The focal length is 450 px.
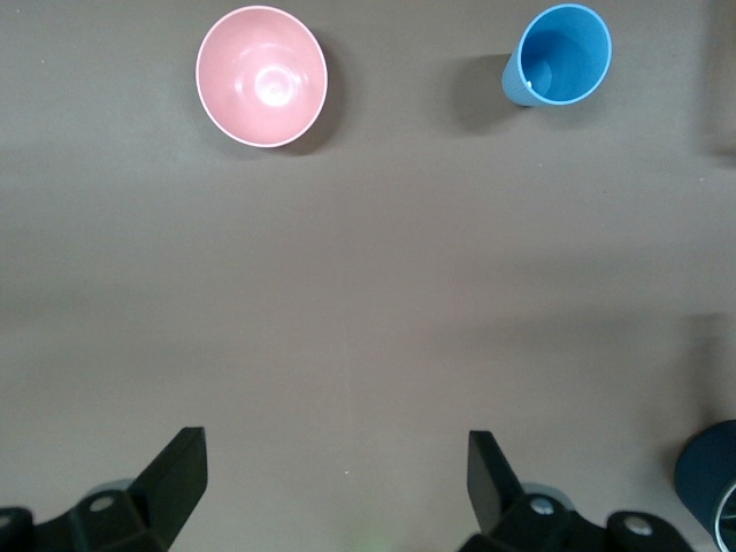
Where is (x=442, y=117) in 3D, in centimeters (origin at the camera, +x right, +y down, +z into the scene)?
(8.1, -18.3, 50.8)

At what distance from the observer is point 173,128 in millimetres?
518

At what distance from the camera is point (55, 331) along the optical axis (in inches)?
22.77

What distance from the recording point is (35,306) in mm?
571

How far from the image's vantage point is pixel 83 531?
9.6 cm

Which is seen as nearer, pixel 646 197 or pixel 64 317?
pixel 646 197

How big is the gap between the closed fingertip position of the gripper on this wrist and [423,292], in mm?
400

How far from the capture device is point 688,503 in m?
0.567

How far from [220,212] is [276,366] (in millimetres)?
208

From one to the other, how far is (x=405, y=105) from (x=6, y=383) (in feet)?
2.094

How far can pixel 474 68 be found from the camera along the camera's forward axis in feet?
1.624

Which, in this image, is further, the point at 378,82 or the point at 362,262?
the point at 362,262

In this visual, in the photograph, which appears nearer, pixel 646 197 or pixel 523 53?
pixel 523 53

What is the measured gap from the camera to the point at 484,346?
568mm

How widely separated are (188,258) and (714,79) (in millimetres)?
644

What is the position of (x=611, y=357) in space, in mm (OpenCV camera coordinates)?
(308, 102, 567)

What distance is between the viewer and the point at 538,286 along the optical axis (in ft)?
1.801

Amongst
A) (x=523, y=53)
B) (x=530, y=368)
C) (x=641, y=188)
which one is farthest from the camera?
(x=530, y=368)

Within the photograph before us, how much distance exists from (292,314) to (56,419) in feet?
1.208

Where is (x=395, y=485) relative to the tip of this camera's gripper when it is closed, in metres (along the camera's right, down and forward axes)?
(0.044, 0.231, 0.454)

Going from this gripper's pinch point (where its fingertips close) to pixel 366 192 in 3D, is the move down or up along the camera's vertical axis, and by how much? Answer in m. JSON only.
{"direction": "up", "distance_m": 0.161}

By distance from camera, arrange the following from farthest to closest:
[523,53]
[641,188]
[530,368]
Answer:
[530,368]
[641,188]
[523,53]

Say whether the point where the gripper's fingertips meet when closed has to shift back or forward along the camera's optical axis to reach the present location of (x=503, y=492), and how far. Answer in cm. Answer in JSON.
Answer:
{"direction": "back", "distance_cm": 5.1}

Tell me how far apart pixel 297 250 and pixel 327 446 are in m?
0.273

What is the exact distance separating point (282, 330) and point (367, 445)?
0.647 ft

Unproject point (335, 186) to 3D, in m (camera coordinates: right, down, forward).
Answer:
(-0.042, -0.108, 0.528)

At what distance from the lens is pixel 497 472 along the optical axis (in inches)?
4.70
